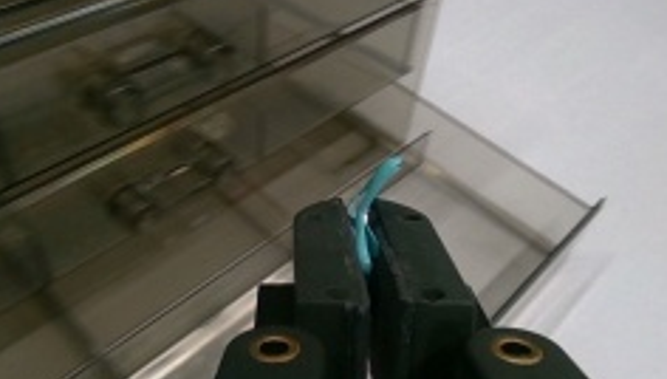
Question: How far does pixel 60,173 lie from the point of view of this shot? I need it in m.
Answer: I'd say 0.135 meters.

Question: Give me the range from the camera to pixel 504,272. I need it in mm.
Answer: About 221 millimeters.

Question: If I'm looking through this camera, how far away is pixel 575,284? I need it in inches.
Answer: Its depth is about 8.8 inches.

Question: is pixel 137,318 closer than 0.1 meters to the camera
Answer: no

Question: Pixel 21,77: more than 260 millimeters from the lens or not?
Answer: no

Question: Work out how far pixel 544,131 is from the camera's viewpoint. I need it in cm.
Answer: The depth is 28.5 centimeters.

